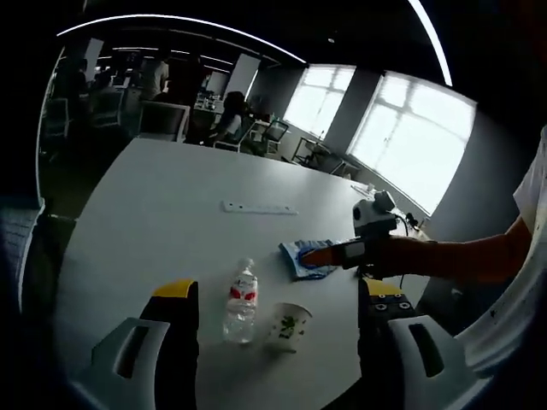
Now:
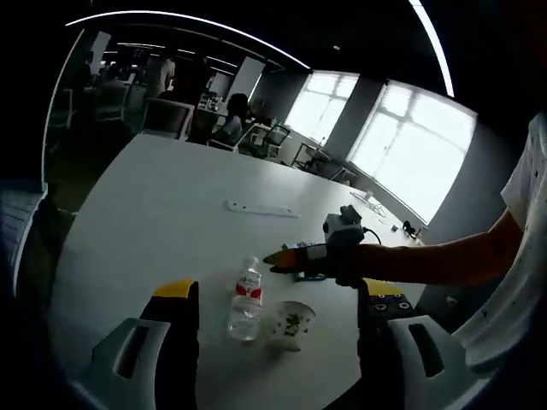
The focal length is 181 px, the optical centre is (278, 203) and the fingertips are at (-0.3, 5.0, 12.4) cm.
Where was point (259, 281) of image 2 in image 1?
[254, 283]
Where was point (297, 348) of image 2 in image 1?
[292, 350]
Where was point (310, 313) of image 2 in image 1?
[306, 314]
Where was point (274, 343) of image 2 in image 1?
[270, 345]
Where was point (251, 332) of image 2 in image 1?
[247, 335]
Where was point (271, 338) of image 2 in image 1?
[266, 341]
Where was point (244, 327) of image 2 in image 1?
[239, 330]
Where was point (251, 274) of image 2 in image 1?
[246, 277]
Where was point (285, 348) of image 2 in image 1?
[282, 350]
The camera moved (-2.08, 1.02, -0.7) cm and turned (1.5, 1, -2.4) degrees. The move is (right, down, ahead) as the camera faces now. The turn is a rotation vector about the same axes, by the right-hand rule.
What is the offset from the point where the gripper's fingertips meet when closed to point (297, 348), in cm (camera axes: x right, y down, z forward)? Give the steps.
In image 1: (292, 350)
Lens distortion: too large to triangulate
Depth ~ 22.1 cm
Right of the camera ~ 2.9 cm
Down from the camera ~ 23.3 cm
From the fingertips = (right, down, depth) - fingertips = (2.9, 23.3, 22.1) - (-0.3, 5.0, 12.4) = (3.2, 18.3, 9.7) cm
Would closing now pinch that exact spot? no
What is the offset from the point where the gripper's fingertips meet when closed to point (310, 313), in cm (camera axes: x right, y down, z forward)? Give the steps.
In image 1: (306, 314)
Lens distortion: too large to triangulate
Depth ~ 27.7 cm
Right of the camera ~ 5.7 cm
Down from the camera ~ 19.6 cm
From the fingertips = (right, down, depth) - fingertips = (5.7, 19.6, 27.7) - (-0.3, 5.0, 12.4) = (6.0, 14.6, 15.3) cm
Would closing now pinch that exact spot? no
